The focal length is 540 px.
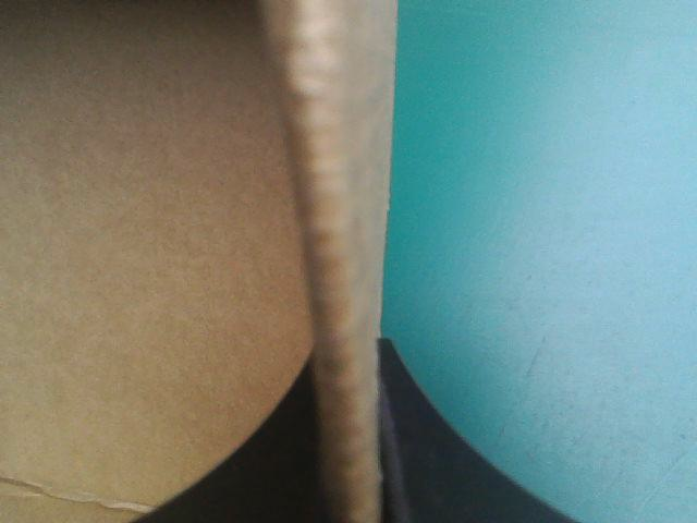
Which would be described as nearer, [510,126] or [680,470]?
[680,470]

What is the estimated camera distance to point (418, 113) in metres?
0.411

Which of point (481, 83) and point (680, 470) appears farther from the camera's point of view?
point (481, 83)

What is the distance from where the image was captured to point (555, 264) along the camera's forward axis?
0.334 metres

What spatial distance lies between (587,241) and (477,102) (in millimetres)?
130

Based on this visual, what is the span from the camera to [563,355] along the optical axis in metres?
0.314

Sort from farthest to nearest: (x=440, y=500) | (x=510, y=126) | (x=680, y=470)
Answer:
(x=510, y=126) > (x=680, y=470) > (x=440, y=500)

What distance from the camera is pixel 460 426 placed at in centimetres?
31.7

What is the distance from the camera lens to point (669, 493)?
0.274m

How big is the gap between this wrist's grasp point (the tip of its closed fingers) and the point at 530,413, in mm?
223

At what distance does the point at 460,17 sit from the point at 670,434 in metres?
0.326

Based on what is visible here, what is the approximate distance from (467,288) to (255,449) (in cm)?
28.4

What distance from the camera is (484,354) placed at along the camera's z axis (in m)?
0.328

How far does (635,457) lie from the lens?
0.933 feet

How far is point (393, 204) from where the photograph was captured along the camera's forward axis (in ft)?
1.270

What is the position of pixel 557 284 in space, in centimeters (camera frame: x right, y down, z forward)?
(12.8, 3.0, 33.0)

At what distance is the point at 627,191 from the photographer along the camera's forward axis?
0.338m

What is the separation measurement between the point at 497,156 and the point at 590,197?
67 millimetres

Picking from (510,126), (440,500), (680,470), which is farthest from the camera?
(510,126)

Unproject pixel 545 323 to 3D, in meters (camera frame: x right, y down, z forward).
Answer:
(0.118, 0.052, 0.323)

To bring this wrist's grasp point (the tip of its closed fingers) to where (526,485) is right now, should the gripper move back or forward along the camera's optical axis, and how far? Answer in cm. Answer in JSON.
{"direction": "forward", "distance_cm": 17.3}

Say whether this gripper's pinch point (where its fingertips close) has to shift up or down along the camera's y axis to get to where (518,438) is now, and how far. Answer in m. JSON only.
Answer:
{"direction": "down", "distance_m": 0.082}

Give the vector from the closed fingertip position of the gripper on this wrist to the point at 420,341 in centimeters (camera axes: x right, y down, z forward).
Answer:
(4.5, 3.5, 22.1)

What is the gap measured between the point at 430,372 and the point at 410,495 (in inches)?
10.95

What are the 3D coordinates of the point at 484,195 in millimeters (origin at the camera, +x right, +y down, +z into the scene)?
(93, -28, 367)

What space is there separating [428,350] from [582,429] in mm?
94
